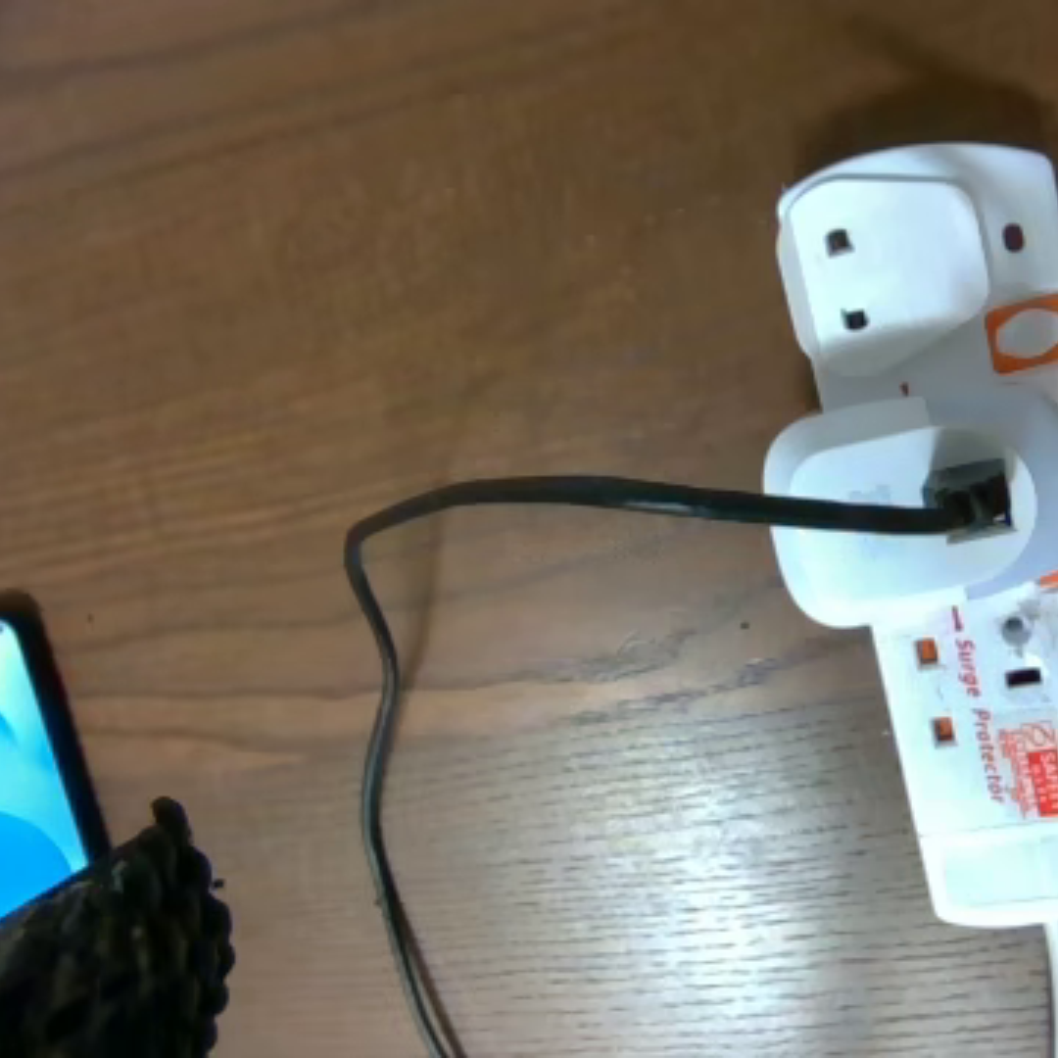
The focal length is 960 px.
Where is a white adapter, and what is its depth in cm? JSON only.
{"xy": [921, 251], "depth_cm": 22.4}
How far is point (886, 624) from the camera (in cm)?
24.9
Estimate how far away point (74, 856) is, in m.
0.35
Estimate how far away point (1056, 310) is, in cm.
22.8
